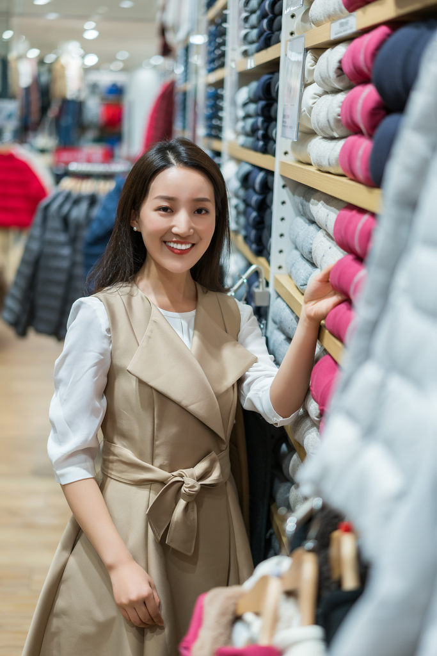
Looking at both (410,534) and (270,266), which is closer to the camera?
(410,534)

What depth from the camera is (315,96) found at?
1318mm

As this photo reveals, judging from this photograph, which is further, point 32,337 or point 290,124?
point 32,337

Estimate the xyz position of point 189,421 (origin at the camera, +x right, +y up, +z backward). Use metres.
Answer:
(-0.07, -0.22, -1.43)

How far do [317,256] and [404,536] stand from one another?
84 centimetres

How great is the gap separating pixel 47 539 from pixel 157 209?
1822mm

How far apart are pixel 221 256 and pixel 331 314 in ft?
2.21

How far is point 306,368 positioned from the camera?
1304mm

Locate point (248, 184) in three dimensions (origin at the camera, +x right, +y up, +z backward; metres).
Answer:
(0.10, 0.49, -2.15)

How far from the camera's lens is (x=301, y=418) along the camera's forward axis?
1412 millimetres

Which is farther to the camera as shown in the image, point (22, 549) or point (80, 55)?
point (80, 55)

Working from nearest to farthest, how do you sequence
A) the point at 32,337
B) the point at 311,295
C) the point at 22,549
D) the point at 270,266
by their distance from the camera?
the point at 311,295 → the point at 270,266 → the point at 22,549 → the point at 32,337

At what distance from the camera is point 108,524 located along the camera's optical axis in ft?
4.51

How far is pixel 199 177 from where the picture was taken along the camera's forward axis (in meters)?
1.48

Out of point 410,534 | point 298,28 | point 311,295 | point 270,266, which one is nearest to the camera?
point 410,534

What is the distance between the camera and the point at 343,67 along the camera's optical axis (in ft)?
3.35

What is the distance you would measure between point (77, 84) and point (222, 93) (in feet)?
24.0

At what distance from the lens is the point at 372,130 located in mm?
892

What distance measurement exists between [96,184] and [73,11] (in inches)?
163

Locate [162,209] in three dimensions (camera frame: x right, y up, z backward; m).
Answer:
(-0.13, 0.28, -1.46)

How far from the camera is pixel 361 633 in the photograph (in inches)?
21.1

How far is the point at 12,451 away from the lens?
341 cm

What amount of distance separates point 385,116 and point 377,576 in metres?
0.61
